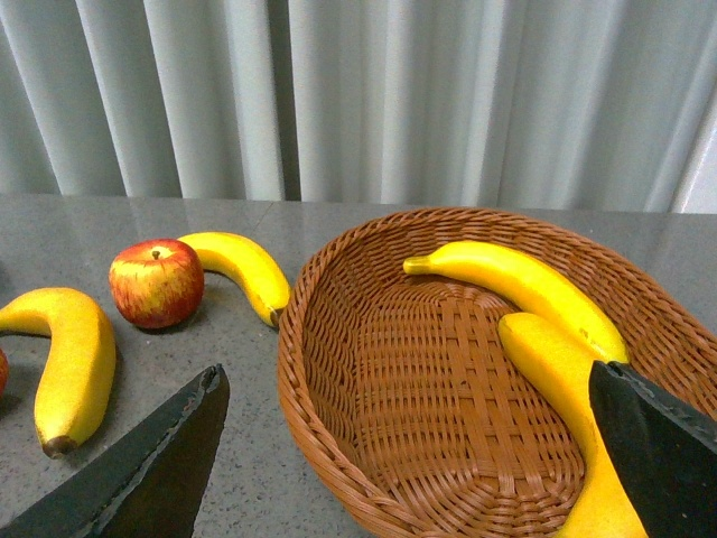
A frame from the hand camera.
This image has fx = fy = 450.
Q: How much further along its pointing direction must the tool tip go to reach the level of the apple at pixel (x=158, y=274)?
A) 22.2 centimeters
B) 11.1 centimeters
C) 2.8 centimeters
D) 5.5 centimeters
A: A)
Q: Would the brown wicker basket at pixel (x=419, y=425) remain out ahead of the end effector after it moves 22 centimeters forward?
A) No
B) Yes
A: A)
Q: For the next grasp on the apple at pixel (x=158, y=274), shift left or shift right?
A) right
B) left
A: B)
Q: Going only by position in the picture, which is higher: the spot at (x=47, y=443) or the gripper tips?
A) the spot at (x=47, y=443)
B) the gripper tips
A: B)
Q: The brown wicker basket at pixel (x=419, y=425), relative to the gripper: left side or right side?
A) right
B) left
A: A)
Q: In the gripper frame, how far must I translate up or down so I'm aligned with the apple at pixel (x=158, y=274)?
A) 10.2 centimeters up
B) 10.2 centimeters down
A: B)
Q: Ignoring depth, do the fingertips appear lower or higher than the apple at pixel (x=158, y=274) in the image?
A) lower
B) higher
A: A)
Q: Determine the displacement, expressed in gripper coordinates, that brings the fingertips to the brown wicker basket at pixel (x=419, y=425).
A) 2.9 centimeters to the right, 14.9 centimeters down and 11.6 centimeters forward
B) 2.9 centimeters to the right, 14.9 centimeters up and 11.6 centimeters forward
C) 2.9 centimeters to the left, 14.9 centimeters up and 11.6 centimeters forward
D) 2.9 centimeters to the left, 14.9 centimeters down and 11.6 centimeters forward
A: A)
